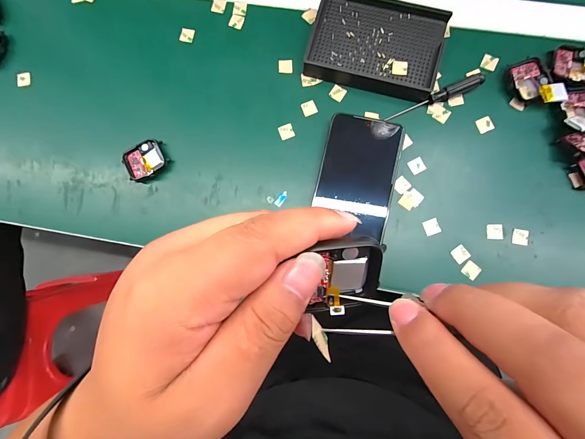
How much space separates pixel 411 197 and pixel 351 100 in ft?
0.408

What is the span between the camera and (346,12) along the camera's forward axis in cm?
30.0

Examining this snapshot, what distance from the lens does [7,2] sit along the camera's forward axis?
0.335 meters

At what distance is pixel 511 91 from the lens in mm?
292

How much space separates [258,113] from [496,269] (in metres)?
0.300

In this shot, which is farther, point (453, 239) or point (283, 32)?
point (283, 32)

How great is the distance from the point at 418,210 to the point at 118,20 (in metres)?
0.416

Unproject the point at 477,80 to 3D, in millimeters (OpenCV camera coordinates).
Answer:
(191, -144, 285)

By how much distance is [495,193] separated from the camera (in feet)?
0.950

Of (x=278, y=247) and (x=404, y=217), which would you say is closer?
(x=278, y=247)

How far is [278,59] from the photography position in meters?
0.316

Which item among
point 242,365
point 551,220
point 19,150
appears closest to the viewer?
point 242,365

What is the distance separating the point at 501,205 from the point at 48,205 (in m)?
0.493

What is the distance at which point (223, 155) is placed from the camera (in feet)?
1.010

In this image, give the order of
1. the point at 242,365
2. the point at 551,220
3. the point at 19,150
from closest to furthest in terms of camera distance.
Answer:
the point at 242,365
the point at 551,220
the point at 19,150

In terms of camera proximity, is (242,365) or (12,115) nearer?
(242,365)

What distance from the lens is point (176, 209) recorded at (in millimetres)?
305

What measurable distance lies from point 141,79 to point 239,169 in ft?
0.545

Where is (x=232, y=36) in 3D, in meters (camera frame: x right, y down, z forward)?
(-0.070, -0.213, 0.322)

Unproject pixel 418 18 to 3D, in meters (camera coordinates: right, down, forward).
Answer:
(0.135, -0.216, 0.297)

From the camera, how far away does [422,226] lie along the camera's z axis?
0.290m

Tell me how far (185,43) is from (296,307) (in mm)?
348

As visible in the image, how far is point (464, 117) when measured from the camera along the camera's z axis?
297 millimetres
